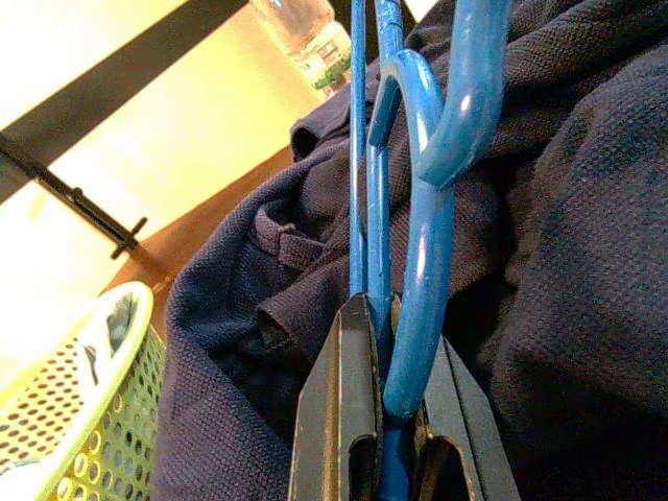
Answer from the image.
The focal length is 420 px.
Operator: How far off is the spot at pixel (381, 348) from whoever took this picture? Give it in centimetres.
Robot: roughly 8.7 cm
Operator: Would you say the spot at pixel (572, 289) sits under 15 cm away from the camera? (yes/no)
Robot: yes
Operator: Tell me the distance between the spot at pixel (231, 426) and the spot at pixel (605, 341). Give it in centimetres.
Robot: roughly 8.8 cm
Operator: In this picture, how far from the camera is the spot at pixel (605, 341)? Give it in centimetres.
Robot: roughly 7.1 cm
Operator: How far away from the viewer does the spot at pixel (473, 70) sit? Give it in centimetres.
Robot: roughly 5.1 cm
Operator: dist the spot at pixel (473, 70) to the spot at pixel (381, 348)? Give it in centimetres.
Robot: roughly 5.7 cm
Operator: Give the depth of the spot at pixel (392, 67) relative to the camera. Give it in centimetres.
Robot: roughly 7.8 cm
